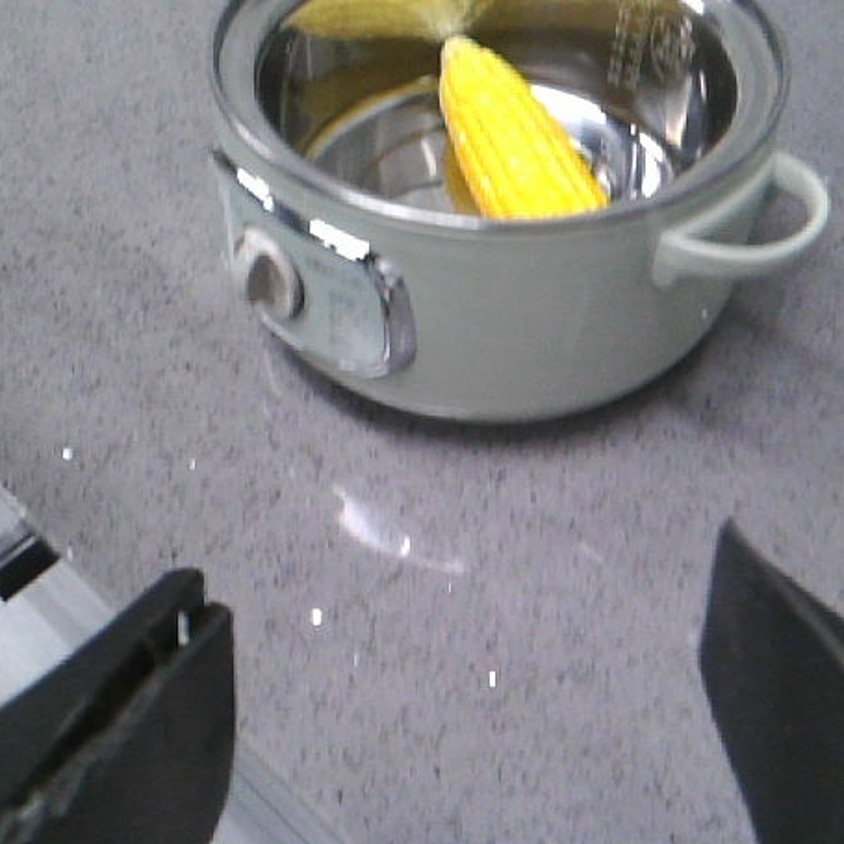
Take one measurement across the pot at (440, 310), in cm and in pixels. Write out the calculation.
Physical size ≈ 22.8 cm
Opposite edges: (223, 187), (824, 187)
Size in the image = 824 − 223 = 601 px
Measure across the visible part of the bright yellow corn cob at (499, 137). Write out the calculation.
Physical size ≈ 4.6 cm
Opposite edges: (459, 163), (545, 109)
Size in the image = √((545 − 459)² + (163 − 109)²) = 102 px
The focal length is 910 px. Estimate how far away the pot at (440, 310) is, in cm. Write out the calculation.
Depth = focal length × physical size / size in the image = 910 × 22.8 / 601 = 34.5 cm
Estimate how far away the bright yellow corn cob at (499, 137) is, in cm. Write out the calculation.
Depth = focal length × physical size / size in the image = 910 × 4.6 / 102 = 41.0 cm
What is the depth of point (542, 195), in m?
0.381
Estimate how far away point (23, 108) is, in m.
0.566
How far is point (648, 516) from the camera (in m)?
0.395
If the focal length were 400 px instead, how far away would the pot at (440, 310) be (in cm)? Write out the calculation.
Depth = focal length × physical size / size in the image = 400 × 22.8 / 601 = 15.2 cm
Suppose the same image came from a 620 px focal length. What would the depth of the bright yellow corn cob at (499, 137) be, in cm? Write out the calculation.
Depth = focal length × physical size / size in the image = 620 × 4.6 / 102 = 28.0 cm
